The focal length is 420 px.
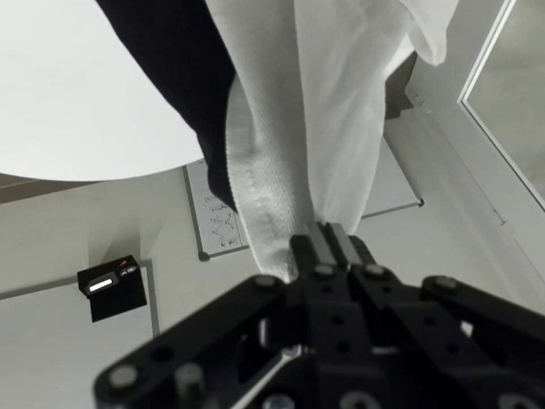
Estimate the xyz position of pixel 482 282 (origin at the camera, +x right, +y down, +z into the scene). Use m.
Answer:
(0.788, 0.292, 1.620)

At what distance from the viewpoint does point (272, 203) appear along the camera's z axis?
0.181m

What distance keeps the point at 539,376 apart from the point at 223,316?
0.078 m

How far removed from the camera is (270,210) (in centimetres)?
18.2

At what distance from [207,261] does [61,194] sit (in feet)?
2.562

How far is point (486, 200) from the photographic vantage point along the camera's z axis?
5.737 ft

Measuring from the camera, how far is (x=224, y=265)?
1.659 meters

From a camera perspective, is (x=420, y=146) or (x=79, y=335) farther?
(x=420, y=146)

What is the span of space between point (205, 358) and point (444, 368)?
0.050m

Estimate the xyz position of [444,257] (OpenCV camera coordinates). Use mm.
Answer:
(667, 204, 1664)

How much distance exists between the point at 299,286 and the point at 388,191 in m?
1.706

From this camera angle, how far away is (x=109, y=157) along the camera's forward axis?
33.73 inches

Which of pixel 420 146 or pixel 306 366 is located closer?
pixel 306 366

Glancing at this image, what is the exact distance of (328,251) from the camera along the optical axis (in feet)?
0.486

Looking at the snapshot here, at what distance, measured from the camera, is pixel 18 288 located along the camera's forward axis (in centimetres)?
167.0

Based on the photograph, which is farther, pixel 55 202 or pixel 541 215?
pixel 55 202

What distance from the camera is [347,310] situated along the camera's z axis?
10.3 cm

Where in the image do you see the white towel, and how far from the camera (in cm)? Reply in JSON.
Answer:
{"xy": [273, 153], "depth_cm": 18.2}

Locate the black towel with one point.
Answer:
(177,63)
